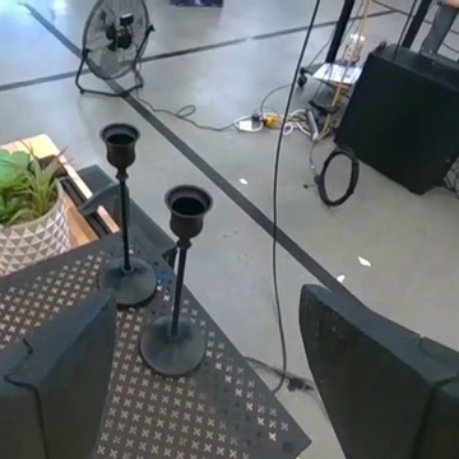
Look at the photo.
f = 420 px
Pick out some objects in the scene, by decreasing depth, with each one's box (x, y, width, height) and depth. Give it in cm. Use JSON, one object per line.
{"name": "black floor fan", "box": [75, 0, 79, 97], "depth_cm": 260.1}
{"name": "black candlestick holder", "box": [99, 124, 58, 185], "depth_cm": 47.2}
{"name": "black candlestick holder", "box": [139, 185, 74, 192], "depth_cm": 41.9}

